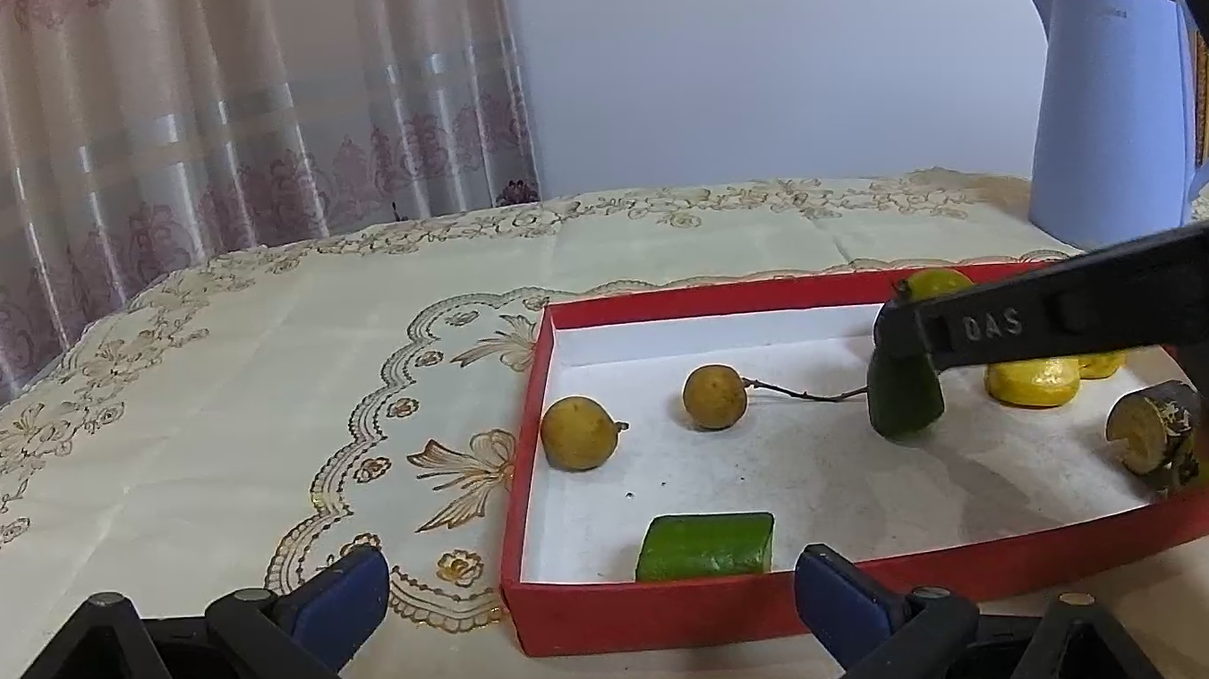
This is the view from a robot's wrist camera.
Question: Trimming a strip off just one side edge, which side, right or left, would you crop to cut out the small round fruit at (576, 429) but keep the blue kettle?
[A] left
[B] right
Answer: A

Question: If you cropped rows off the bottom of the photo one at a time, which of the yellow fruit at (1034, 381) or the blue kettle would disappear first?
[A] the yellow fruit
[B] the blue kettle
Answer: A

Question: Starting at the camera, which would the arm touch after the longer straight move, the blue kettle or the small round fruit at (576, 429)?
[A] the blue kettle
[B] the small round fruit
Answer: A

Question: To wedge a folded napkin into the gap between the yellow fruit at (1034, 381) and the small round fruit at (576, 429), which side of the small round fruit at (576, 429) should it go against, from the camera's view: left or right?
[A] right
[B] left
Answer: A

Question: In a depth map where nearer surfaces are rendered brighter, which of the yellow fruit at (1034, 381) or the blue kettle would appear darker?
[A] the blue kettle
[B] the yellow fruit
Answer: A

Question: Would cropping away the left half of this picture keep the blue kettle in view?
[A] yes
[B] no
Answer: A

